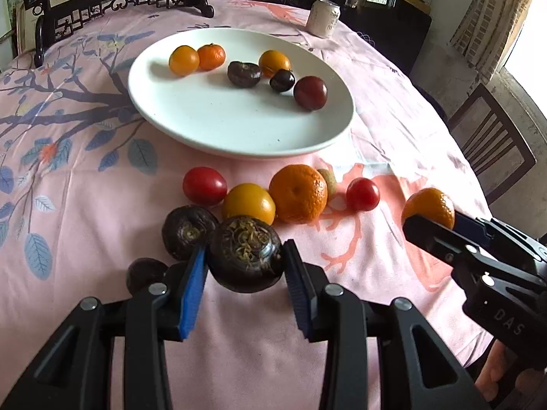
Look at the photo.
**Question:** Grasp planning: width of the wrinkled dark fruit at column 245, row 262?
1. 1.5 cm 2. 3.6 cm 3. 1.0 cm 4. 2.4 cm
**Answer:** 2.

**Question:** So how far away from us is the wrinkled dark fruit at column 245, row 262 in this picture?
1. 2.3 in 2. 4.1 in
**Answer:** 2.

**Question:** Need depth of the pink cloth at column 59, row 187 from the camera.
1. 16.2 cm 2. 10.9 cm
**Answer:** 1.

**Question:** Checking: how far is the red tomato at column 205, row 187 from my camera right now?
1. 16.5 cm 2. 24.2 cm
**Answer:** 1.

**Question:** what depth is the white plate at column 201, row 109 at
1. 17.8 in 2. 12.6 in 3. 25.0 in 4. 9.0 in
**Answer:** 4.

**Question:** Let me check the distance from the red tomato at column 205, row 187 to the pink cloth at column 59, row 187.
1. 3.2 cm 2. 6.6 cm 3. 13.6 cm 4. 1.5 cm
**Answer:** 3.

